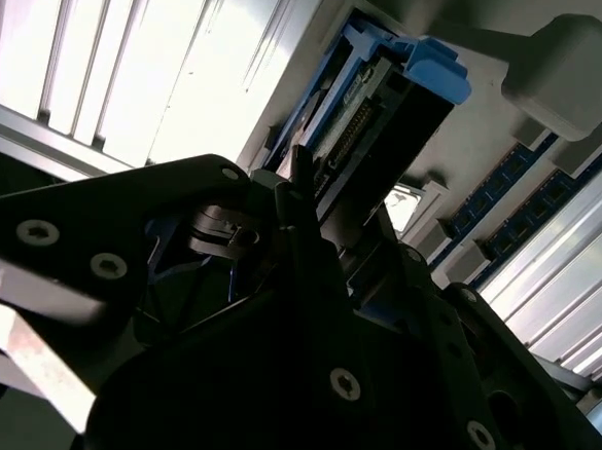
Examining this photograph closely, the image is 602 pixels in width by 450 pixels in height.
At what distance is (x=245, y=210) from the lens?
11.2 centimetres

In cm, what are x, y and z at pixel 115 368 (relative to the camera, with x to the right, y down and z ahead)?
(-3.0, 2.3, 6.6)

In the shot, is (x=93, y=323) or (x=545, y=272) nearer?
(x=93, y=323)

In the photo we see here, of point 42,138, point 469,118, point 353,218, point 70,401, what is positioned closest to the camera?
point 70,401

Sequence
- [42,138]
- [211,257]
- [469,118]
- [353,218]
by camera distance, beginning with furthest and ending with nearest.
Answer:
[42,138] > [469,118] > [353,218] > [211,257]

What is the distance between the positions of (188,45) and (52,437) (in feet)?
4.88

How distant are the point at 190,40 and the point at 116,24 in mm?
47

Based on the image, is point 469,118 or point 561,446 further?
point 469,118

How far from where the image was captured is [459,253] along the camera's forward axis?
0.31 meters

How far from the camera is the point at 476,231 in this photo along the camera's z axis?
0.31 m

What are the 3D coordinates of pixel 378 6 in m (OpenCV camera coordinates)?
(0.045, -0.128, 0.234)

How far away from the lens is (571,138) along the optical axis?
5.10 inches

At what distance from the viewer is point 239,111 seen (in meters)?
0.27

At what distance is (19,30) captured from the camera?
0.822 ft

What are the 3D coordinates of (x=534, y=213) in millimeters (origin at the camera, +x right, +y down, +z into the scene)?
(160, -8, 279)

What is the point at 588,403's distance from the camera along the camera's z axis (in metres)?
0.38

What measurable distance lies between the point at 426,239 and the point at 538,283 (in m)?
0.11

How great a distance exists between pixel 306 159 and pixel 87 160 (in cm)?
22.0

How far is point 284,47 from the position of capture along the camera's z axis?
0.829ft

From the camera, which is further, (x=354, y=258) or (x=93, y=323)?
(x=354, y=258)

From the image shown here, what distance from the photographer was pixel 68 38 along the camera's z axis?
0.25m

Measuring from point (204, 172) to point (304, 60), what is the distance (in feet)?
0.57

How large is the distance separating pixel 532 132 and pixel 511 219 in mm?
70
